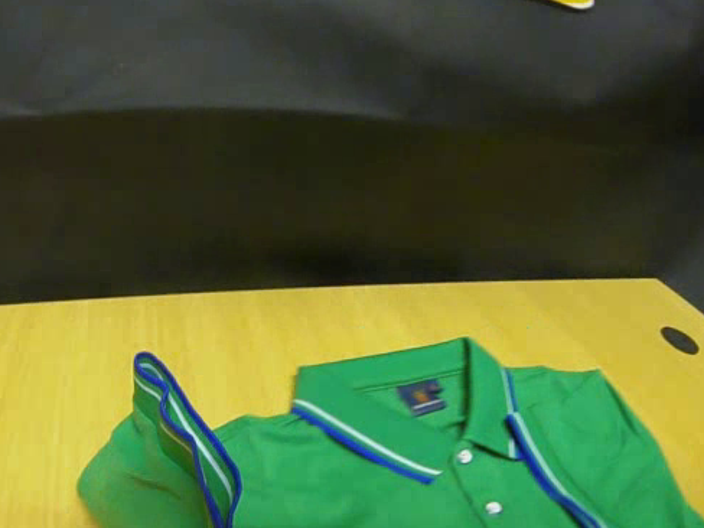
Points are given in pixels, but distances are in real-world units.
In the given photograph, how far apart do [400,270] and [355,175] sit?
0.407 feet

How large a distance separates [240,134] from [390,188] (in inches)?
5.46

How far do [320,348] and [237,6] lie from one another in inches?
11.02

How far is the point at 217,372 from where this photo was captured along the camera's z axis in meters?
0.278

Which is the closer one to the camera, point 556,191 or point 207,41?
point 207,41

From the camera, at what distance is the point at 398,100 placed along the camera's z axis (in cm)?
35.2

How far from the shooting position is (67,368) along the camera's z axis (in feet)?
0.821

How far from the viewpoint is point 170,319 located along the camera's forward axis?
322mm

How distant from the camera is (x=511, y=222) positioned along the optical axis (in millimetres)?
479

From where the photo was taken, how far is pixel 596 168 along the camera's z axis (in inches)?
19.05

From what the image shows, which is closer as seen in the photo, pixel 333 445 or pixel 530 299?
pixel 333 445

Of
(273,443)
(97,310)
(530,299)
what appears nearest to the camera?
(273,443)

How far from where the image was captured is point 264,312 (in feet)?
1.158

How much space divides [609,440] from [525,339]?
13.1cm

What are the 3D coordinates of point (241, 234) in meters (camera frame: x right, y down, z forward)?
(-0.086, -0.028, 0.358)

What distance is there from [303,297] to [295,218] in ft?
0.246

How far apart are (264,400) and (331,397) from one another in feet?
0.134

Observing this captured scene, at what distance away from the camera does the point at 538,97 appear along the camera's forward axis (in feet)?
1.335

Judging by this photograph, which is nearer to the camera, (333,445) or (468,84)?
(333,445)

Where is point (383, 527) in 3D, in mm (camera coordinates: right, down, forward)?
(23, 139, 189)

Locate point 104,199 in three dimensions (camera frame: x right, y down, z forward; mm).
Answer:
(-172, -59, 295)

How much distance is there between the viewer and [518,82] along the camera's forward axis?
389 millimetres

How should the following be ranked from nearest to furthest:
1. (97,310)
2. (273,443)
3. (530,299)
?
(273,443)
(97,310)
(530,299)
